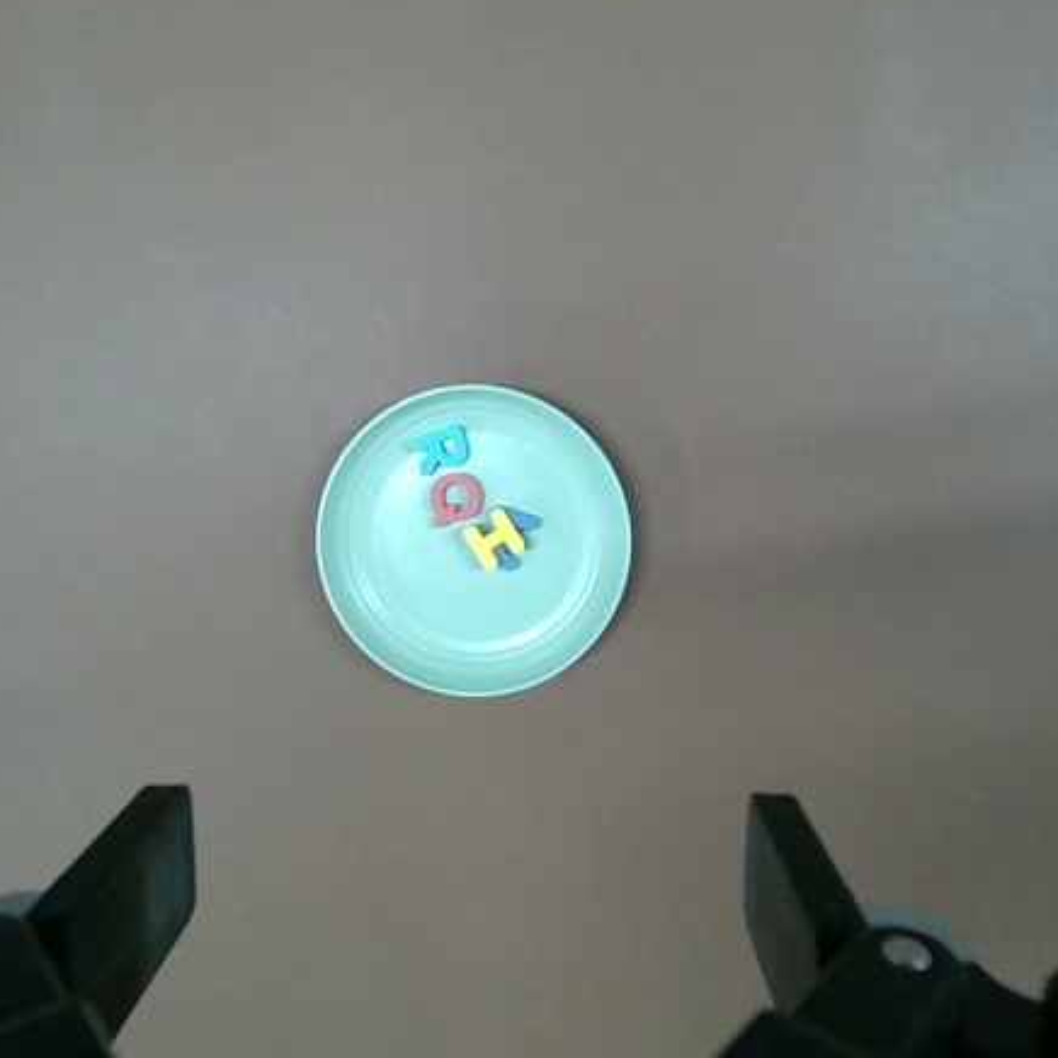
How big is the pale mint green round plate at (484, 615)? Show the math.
Physical size ≈ 19.9 cm
Edge pixels: (316, 541), (629, 541)
Apparent size = 629 − 316 = 313 px
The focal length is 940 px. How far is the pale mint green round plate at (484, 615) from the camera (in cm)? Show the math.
Distance from the camera = focal length × physical size ÷ apparent size = 940 × 19.9 ÷ 313 = 59.8 cm
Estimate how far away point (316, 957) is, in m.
0.651
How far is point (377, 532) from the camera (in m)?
0.614
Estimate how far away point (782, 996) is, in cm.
12.6
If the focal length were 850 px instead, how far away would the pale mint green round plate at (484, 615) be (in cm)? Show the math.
Distance from the camera = focal length × physical size ÷ apparent size = 850 × 19.9 ÷ 313 = 54.0 cm
